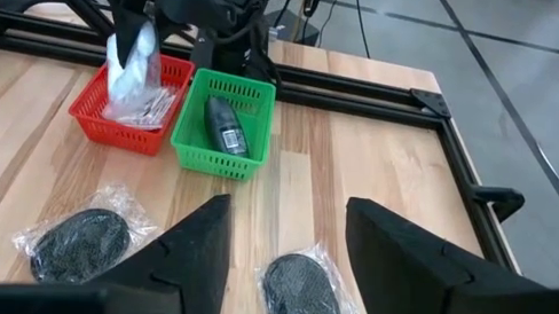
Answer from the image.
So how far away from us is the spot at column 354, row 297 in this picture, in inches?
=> The camera is 16.4 in from the spot at column 354, row 297.
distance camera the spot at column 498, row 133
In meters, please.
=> Maybe 2.331 m.
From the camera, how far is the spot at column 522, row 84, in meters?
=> About 2.828 m.
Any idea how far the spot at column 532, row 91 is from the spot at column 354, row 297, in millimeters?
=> Around 3020 mm, point to point.
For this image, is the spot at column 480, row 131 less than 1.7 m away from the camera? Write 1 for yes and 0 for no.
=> 0
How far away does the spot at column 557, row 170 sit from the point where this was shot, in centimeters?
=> About 222.5 cm.
